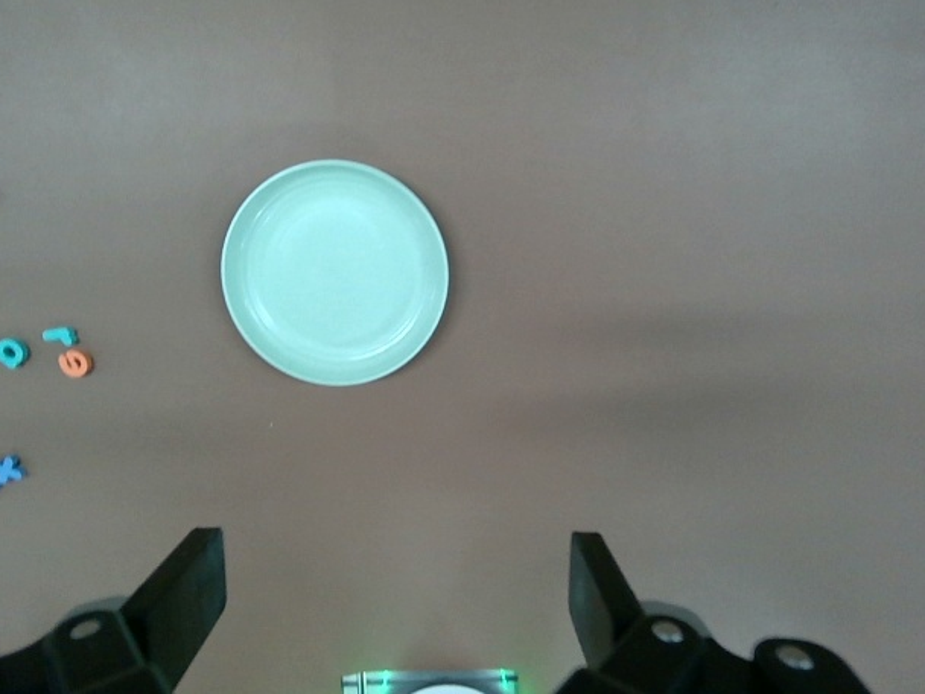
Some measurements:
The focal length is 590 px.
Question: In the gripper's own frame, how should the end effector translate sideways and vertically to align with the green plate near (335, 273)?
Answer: left 3.2 in / up 2.7 in

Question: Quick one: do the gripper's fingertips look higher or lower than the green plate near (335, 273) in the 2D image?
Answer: lower

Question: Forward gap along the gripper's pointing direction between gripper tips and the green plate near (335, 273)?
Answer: roughly 15.1 in

